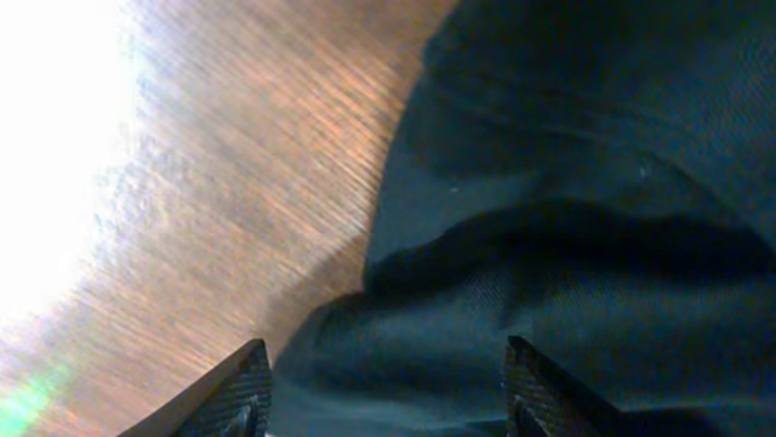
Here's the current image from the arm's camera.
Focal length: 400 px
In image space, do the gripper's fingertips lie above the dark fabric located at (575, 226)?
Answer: No.
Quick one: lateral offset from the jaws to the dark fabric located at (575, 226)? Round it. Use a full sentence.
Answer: Relative to the jaws, the side-to-side position of the dark fabric is 2 inches to the right.
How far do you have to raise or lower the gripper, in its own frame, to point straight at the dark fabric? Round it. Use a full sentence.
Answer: Seen from the wrist camera, the dark fabric sits off the gripper axis vertically, at 1 inch up.
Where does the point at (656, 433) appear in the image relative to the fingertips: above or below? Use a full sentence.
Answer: The point at (656, 433) appears below the fingertips in the image.
